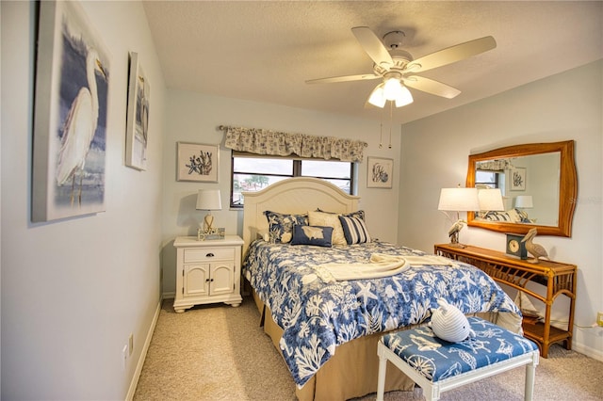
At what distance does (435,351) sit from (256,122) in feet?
10.4

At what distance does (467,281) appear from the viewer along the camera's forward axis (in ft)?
6.81

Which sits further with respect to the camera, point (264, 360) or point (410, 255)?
point (410, 255)

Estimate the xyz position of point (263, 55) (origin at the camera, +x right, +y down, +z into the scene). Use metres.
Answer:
(-0.33, -1.26, 2.42)

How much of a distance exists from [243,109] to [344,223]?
195cm

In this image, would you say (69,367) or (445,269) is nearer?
(69,367)

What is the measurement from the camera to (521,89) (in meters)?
2.91

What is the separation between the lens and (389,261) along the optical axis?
2.17 m

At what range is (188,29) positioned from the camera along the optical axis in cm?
208

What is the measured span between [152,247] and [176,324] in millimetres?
821

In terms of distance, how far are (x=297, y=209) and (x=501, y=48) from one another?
2.63 metres

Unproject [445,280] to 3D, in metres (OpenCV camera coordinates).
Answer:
(1.03, 0.57, 2.00)

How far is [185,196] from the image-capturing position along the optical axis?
3418 millimetres

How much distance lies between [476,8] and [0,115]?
2.33 metres

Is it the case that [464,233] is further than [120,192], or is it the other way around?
[464,233]

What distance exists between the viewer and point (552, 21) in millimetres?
1862

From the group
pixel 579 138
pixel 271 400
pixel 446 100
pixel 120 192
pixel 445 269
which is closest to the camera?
pixel 120 192

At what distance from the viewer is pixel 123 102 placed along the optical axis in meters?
1.46

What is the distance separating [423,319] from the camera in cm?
191

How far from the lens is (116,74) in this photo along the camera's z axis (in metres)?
1.31

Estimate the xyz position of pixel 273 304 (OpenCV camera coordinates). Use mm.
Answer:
(-218, 816, 2186)

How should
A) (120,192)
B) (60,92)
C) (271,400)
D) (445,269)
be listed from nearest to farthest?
(60,92) → (120,192) → (271,400) → (445,269)

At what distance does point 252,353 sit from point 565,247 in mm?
2937
